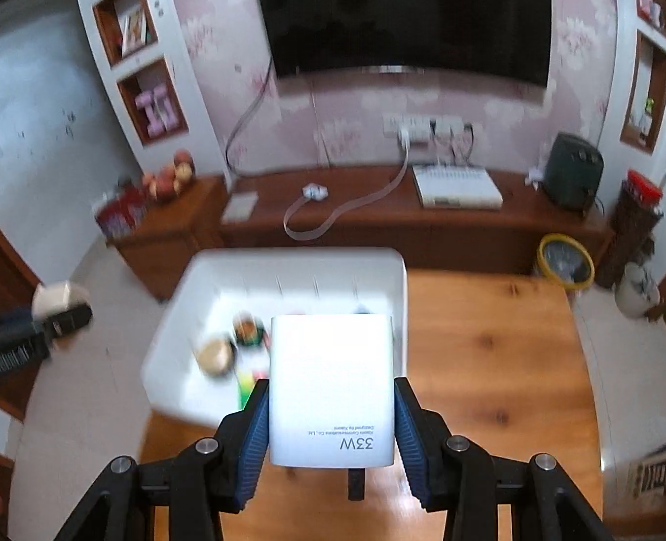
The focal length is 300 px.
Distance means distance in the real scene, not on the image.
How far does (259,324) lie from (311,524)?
10.40 inches

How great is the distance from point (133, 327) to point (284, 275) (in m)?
1.291

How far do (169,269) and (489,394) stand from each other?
122.1cm

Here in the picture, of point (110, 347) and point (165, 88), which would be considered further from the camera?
point (110, 347)

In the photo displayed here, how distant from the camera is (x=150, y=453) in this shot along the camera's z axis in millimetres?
302

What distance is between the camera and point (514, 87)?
88.7 cm

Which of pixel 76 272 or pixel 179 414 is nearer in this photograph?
pixel 179 414

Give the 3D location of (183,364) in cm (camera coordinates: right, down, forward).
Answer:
(-21.0, 12.6, 37.4)

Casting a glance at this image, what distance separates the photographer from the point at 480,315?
393 mm

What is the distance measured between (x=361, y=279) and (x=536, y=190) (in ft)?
3.624

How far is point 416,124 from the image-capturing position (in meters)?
1.102

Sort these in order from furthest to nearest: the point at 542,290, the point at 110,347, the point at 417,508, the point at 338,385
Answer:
the point at 110,347, the point at 542,290, the point at 417,508, the point at 338,385

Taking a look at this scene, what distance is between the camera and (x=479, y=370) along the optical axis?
339 mm

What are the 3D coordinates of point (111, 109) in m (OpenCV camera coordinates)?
(-1.769, -1.385, 1.727)

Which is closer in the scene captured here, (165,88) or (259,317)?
(259,317)

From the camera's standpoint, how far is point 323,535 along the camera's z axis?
230mm

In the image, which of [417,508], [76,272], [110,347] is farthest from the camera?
[76,272]

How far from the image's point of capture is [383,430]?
8.8 cm

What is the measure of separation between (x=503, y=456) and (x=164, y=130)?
4.965ft

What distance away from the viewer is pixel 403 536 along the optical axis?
21.9 centimetres

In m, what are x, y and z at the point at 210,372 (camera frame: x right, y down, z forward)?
(-0.157, 0.127, 0.351)

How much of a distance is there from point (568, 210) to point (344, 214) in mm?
926

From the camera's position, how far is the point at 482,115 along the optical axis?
1015 mm
